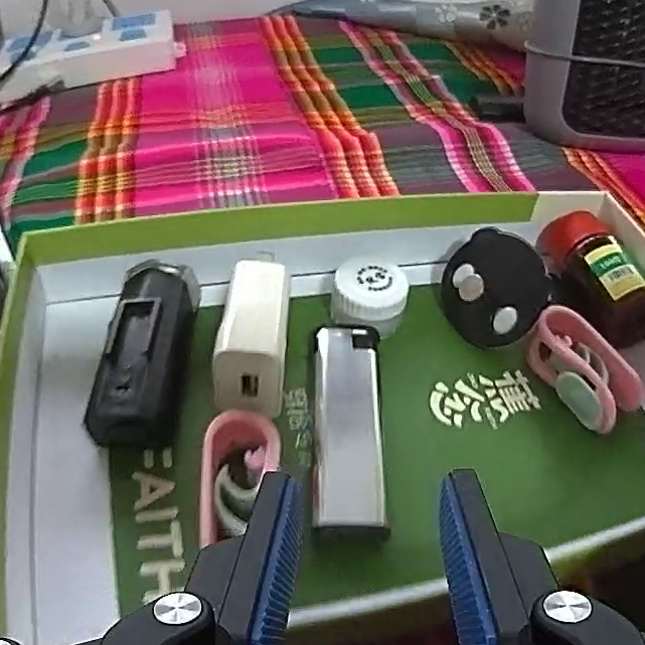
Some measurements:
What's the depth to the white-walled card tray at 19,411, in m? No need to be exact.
That's 0.17 m.
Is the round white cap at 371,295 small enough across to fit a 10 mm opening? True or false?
False.
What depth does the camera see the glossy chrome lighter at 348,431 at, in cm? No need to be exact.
The camera is 19 cm from the glossy chrome lighter at 348,431.
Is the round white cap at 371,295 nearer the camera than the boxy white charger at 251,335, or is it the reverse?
Closer: the boxy white charger
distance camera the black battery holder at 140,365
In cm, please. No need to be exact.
Depth: 18 cm.
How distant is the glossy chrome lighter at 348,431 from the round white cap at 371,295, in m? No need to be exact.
approx 0.05 m
